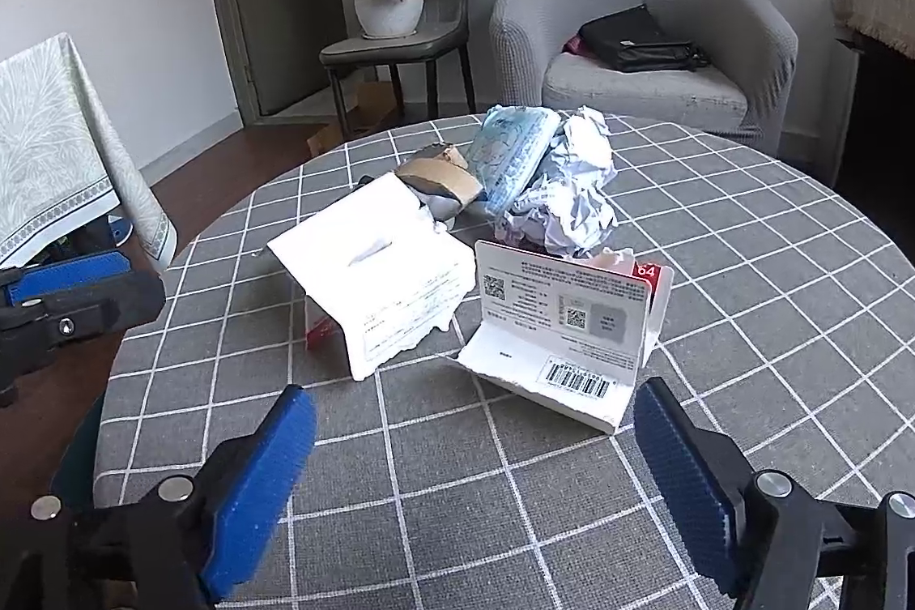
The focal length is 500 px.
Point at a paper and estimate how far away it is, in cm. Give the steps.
Location: (373, 258)
Opposite edges: (339, 200), (425, 334)
Apparent span = √((425 − 339)² + (334 − 200)²) = 159 px
Actual span ≈ 7.1 cm
Distance from the camera = focal length × actual span / apparent span = 500 × 7.1 / 159 = 22.3 cm
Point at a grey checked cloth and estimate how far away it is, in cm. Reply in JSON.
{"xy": [476, 577], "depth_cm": 13.3}
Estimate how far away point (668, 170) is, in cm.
34.6
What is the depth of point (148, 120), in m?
1.83
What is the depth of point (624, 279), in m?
0.17
